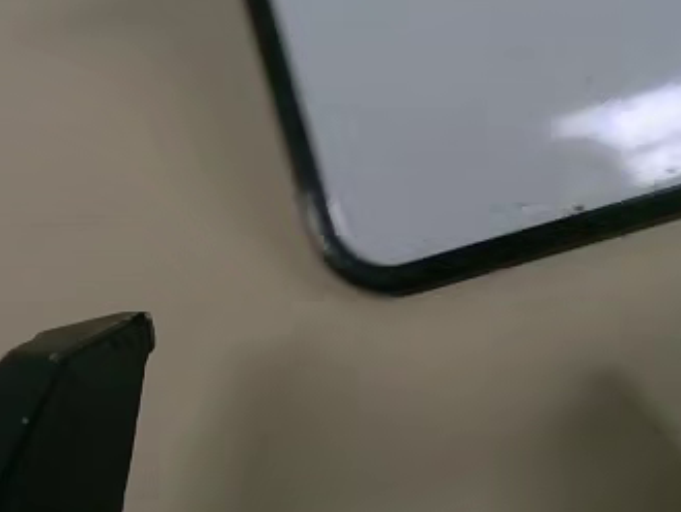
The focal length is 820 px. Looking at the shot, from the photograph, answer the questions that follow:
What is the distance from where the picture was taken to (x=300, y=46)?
0.426 feet

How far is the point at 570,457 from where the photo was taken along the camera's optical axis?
0.344ft

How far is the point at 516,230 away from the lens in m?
0.117

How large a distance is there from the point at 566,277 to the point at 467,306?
0.050 feet

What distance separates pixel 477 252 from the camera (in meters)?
0.118

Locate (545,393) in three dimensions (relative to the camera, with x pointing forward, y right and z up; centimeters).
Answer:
(11.1, 2.8, -1.9)

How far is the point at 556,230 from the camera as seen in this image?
0.383 feet

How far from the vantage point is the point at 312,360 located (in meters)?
0.121

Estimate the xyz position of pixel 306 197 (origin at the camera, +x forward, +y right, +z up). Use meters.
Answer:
(0.125, -0.005, 0.009)

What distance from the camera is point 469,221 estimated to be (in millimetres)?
120

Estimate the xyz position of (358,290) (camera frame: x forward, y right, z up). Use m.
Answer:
(0.127, 0.003, -0.005)

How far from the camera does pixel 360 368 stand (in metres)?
0.120

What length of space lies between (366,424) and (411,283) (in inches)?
0.85

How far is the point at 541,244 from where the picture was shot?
0.118 m
